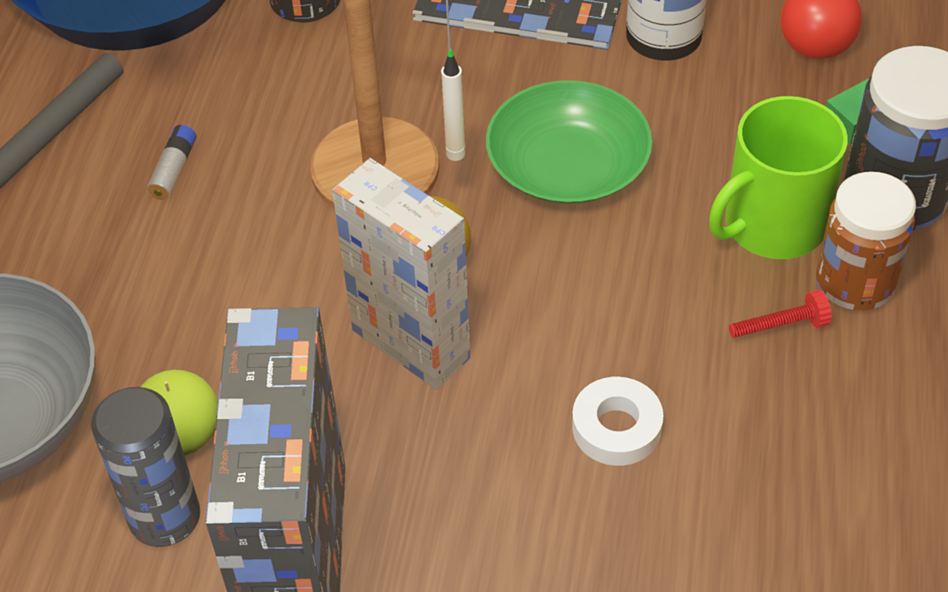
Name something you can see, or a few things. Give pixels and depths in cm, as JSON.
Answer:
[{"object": "can", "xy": [147, 465], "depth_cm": 109.0}, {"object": "marker", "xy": [453, 108], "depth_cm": 125.7}]

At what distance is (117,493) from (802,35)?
2.341ft

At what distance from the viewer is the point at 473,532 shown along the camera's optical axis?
3.865 feet

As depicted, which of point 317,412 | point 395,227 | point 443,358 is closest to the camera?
point 317,412

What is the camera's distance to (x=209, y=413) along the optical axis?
1.197 metres

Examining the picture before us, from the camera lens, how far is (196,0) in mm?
1530

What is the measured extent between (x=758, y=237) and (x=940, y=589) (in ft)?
1.054

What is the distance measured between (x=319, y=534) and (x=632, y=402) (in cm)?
29.8

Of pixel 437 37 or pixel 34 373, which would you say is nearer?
pixel 34 373

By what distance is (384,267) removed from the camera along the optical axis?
1.182m

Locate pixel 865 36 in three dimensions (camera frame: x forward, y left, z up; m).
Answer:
(1.483, -0.356, 0.236)

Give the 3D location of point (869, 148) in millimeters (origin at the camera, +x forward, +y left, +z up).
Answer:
(1286, -312, 117)

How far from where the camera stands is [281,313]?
105.5 centimetres

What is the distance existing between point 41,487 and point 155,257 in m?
0.226

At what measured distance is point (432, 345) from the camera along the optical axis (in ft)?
3.964

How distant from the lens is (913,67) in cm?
126.6

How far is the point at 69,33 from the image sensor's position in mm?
1466

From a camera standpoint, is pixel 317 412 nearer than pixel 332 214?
Yes
